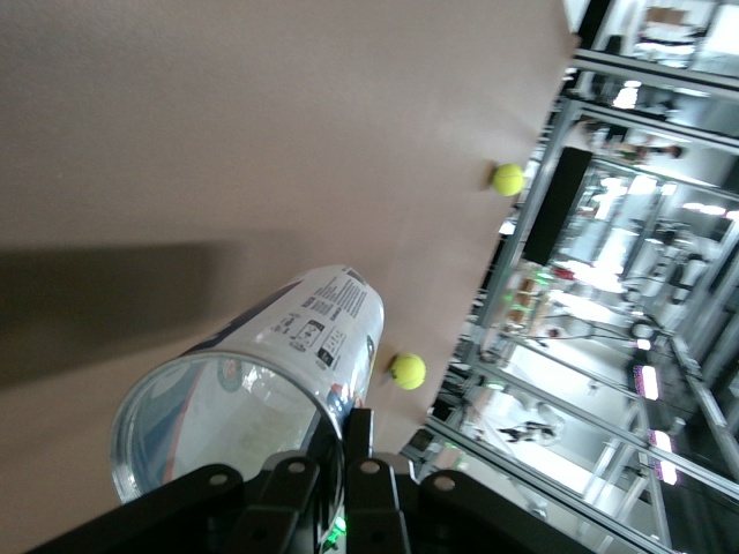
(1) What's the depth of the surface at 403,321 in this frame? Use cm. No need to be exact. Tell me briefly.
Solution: 82 centimetres, roughly.
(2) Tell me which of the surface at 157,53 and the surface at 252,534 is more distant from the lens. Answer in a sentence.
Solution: I think the surface at 157,53.
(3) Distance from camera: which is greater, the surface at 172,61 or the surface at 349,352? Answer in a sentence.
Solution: The surface at 172,61 lies farther out.
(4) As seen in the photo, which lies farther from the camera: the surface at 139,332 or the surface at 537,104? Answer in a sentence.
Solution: I'd go with the surface at 537,104.
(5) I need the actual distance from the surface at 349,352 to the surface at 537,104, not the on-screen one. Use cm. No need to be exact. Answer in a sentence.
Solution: They're about 107 centimetres apart.
